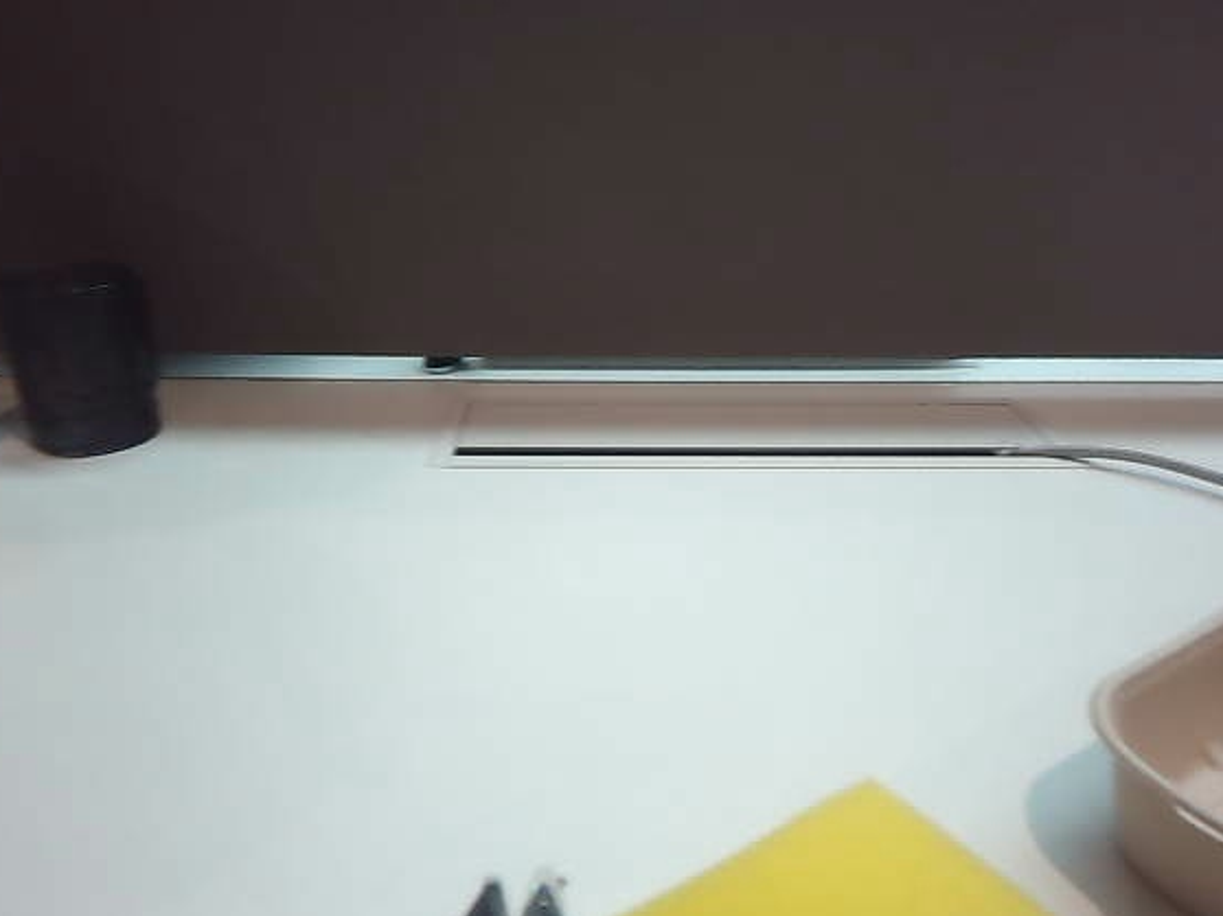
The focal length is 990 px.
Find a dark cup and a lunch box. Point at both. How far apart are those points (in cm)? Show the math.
Dark cup: at (84, 358), depth ≈ 55.4 cm
Lunch box: at (1213, 768), depth ≈ 35.7 cm
Offset in the image plane ≈ 53.8 cm
Depth offset = 55.4 - 35.7 = 19.7 cm
Distance = √(offset in the image plane² + depth offset²) = √(53.8² + 19.7²) = 57.3 cm
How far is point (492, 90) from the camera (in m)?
0.61
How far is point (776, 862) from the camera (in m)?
0.27
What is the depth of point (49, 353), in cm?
54.8
